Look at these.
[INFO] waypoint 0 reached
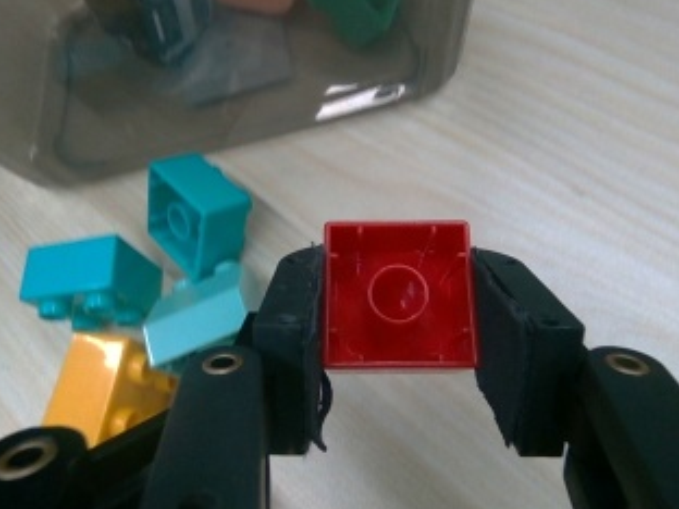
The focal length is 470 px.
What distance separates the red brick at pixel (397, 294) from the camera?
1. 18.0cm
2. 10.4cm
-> 2
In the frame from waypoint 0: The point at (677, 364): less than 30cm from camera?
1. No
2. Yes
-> 2
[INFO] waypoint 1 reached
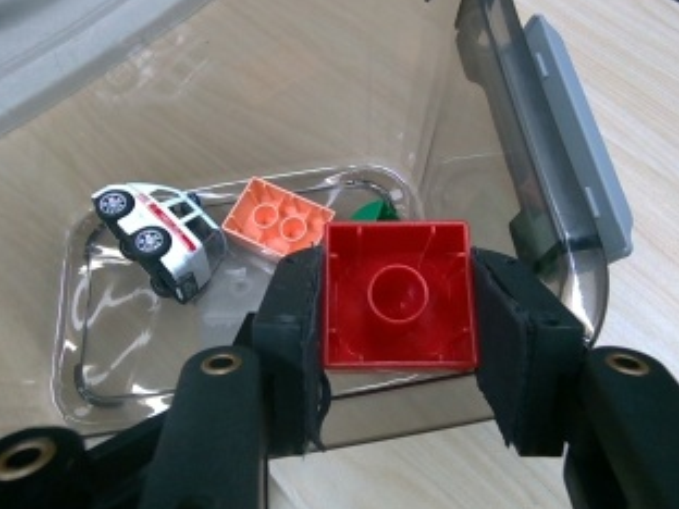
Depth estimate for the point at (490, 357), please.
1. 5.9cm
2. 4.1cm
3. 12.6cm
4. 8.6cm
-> 4
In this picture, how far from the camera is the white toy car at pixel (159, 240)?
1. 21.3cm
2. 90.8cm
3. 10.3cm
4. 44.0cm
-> 1
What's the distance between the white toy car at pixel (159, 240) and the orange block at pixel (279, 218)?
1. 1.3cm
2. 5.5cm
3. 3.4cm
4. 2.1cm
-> 2
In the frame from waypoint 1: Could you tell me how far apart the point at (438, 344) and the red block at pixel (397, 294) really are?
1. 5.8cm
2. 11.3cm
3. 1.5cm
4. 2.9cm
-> 3
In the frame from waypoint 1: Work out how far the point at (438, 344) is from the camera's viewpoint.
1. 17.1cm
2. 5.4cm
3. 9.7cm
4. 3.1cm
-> 3
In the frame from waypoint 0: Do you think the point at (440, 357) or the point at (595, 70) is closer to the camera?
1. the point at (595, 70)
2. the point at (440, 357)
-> 2
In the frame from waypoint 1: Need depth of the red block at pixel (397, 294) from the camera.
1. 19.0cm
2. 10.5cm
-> 2
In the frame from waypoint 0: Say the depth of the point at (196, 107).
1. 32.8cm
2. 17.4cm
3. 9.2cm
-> 2
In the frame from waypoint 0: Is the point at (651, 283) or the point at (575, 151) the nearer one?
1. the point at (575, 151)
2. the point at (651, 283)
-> 2
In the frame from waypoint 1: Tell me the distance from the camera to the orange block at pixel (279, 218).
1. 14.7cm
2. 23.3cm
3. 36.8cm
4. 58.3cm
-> 2
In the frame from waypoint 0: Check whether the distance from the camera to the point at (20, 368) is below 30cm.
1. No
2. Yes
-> 2
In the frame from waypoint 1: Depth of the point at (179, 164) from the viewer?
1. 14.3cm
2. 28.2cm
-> 2
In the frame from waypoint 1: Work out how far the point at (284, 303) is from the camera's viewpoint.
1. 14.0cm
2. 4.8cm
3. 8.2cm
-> 3
